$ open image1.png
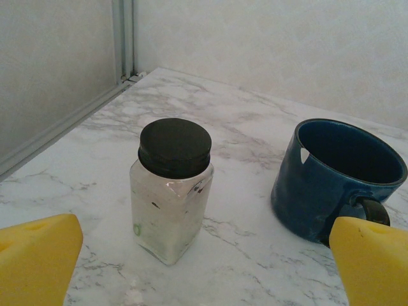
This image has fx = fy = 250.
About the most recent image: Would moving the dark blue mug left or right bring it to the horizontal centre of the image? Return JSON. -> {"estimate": "left"}
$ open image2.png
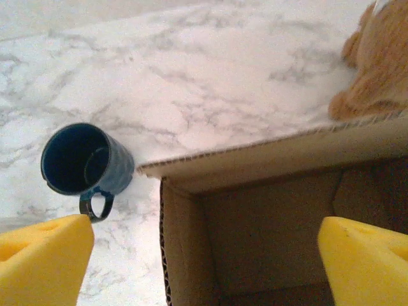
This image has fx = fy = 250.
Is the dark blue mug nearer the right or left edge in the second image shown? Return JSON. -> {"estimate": "left"}
